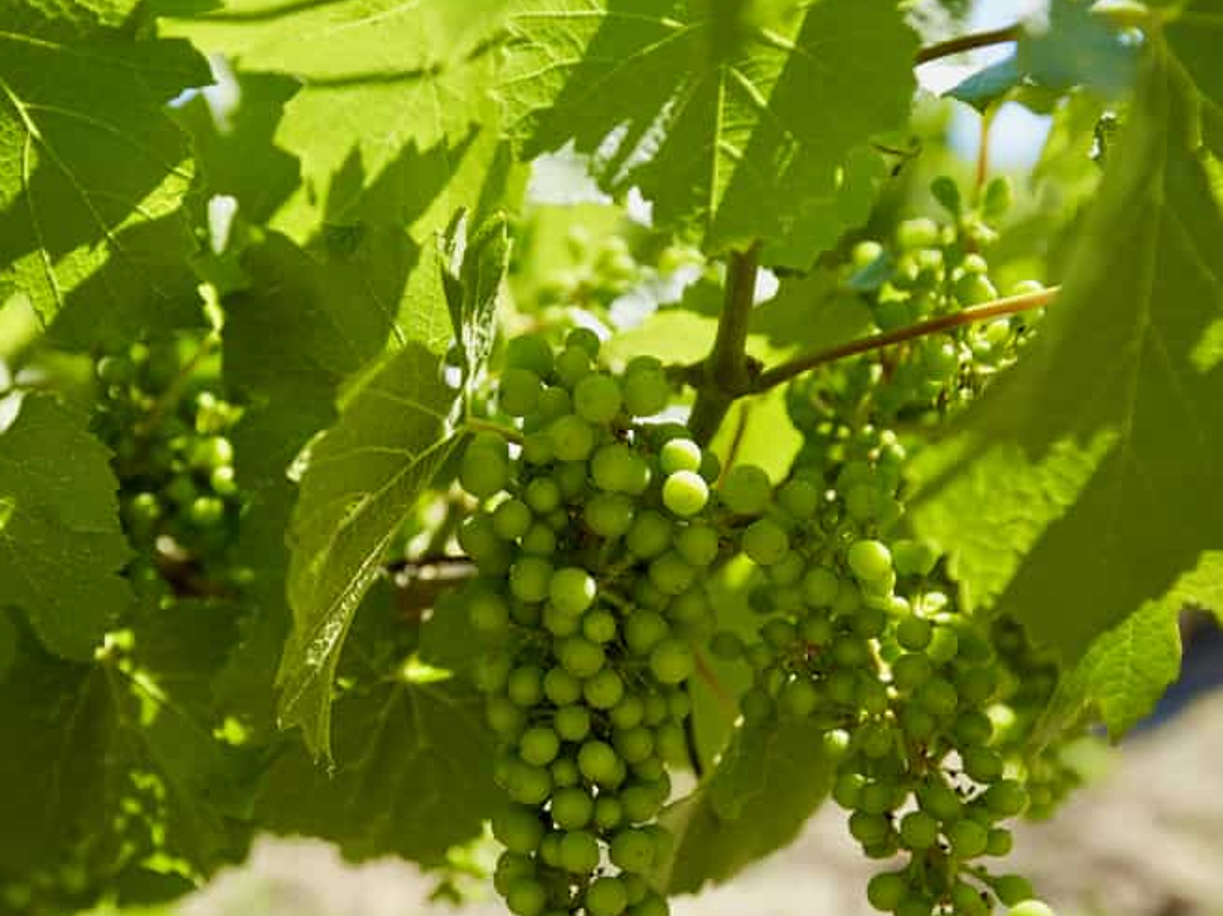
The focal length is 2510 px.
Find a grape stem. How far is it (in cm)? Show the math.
Location: (909, 335)
Edges: (756, 384), (1059, 290)
Size in pixels = sqrt((1059 - 756)**2 + (384 - 290)**2) = 317 px
Real size ~ 8.5 cm
Distance from the camera = focal length * real size / size in pixels = 2510 * 8.5 / 317 = 67.3 cm
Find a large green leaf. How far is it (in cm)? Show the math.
Location: (376, 485)
Edges: (283, 720), (500, 227)
Size in pixels = sqrt((500 - 283)**2 + (720 - 227)**2) = 539 px
Real size ~ 13.4 cm
Distance from the camera = focal length * real size / size in pixels = 2510 * 13.4 / 539 = 62.4 cm
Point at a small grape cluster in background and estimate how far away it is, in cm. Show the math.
Location: (172, 462)
Edges: (154, 339), (191, 593)
Size in pixels = sqrt((191 - 154)**2 + (593 - 339)**2) = 257 px
Real size ~ 8.1 cm
Distance from the camera = focal length * real size / size in pixels = 2510 * 8.1 / 257 = 79.1 cm
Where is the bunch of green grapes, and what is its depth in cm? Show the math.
Location: (907, 301)
Edges: (834, 440), (1008, 184)
Size in pixels = sqrt((1008 - 834)**2 + (440 - 184)**2) = 310 px
Real size ~ 9.1 cm
Distance from the camera = focal length * real size / size in pixels = 2510 * 9.1 / 310 = 73.7 cm
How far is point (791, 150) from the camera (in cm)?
63.1
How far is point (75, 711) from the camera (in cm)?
78.7
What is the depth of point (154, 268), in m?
0.668
